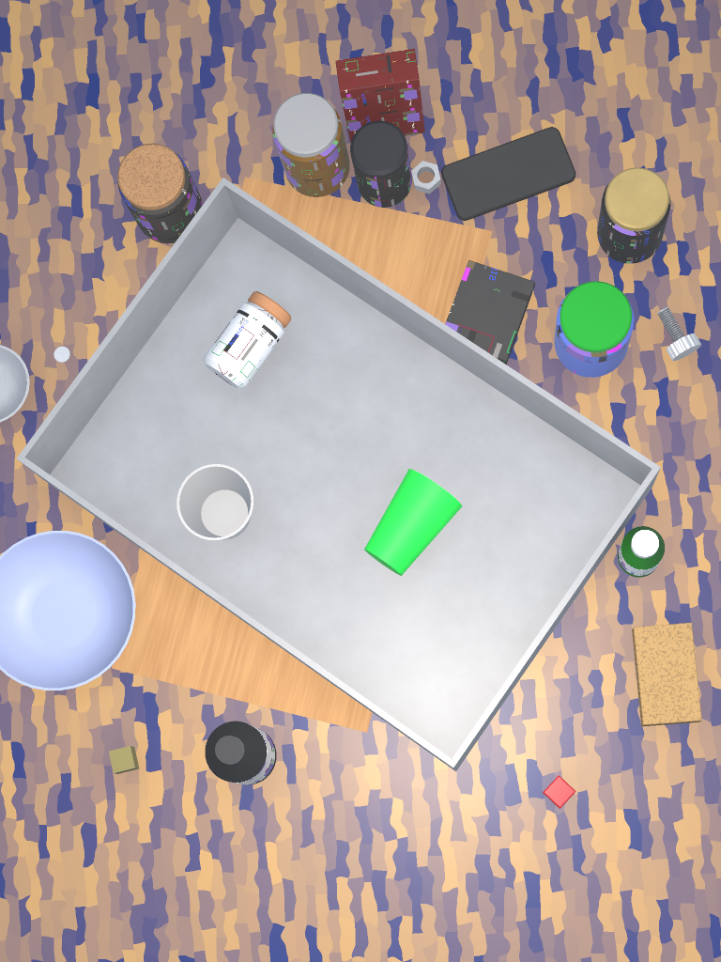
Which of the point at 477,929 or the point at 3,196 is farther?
the point at 3,196

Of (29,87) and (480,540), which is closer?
(480,540)

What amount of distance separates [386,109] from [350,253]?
0.586 ft

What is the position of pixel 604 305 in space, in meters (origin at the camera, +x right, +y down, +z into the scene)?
(0.273, -0.196, 2.150)

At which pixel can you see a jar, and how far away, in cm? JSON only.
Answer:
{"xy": [159, 192], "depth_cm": 219.9}

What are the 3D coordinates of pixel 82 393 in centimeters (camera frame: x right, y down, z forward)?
(-32.0, -10.1, 221.0)

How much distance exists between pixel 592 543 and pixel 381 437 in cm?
27.6

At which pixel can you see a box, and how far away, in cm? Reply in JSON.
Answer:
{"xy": [490, 308], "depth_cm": 226.4}

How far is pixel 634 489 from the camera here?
2230 mm

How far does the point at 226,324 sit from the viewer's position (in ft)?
7.55

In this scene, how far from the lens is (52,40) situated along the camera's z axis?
2.39m

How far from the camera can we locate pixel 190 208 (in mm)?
2259

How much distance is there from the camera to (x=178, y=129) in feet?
7.73

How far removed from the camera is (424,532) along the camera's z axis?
2177 mm

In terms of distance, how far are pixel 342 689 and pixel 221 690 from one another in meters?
0.19

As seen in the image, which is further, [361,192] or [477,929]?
[361,192]

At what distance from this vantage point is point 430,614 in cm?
222.0

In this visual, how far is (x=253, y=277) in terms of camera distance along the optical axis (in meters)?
2.31

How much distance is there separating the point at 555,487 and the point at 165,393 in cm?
47.6
